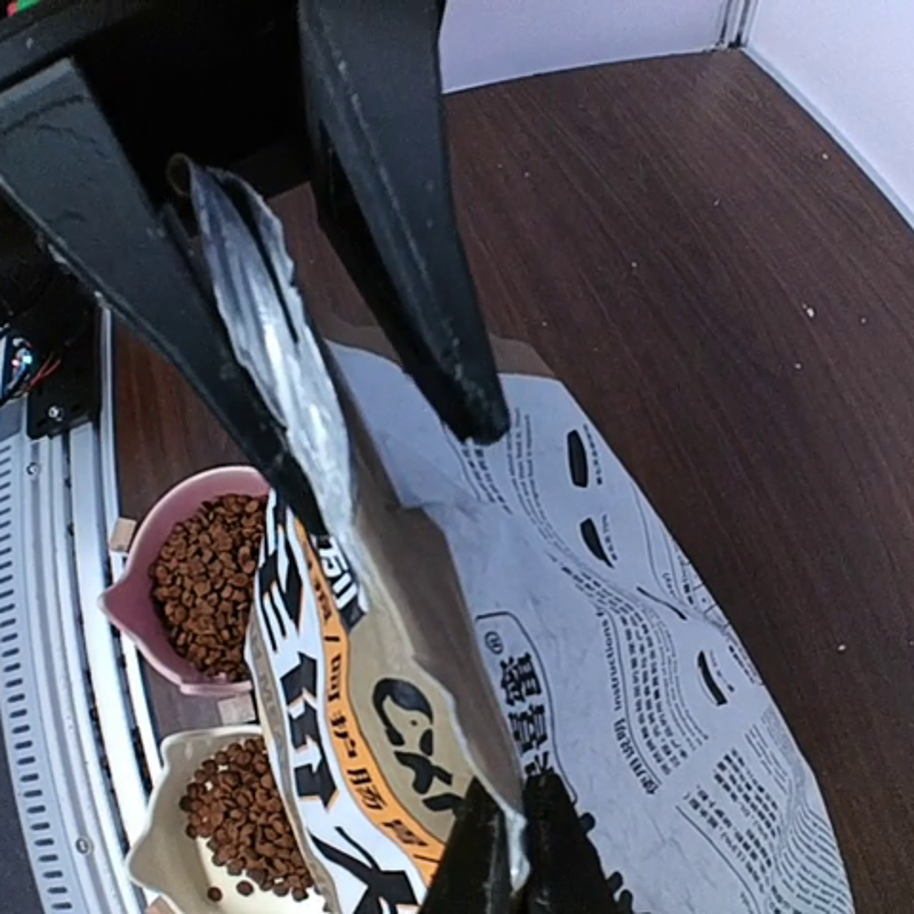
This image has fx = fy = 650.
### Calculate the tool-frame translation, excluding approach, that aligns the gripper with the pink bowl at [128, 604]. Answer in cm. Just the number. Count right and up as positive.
[-21.1, -11.3]

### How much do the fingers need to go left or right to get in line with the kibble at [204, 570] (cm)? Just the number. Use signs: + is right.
-16.7

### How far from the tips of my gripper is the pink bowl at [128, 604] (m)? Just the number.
0.303

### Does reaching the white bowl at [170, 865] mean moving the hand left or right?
left

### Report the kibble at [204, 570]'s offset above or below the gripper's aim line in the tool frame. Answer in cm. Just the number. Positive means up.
-10.1

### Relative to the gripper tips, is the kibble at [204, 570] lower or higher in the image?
higher

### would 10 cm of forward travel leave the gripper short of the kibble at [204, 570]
yes

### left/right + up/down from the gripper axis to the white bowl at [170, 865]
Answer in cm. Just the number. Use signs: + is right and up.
[-17.9, -21.6]

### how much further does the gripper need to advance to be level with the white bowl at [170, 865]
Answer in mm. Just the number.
88

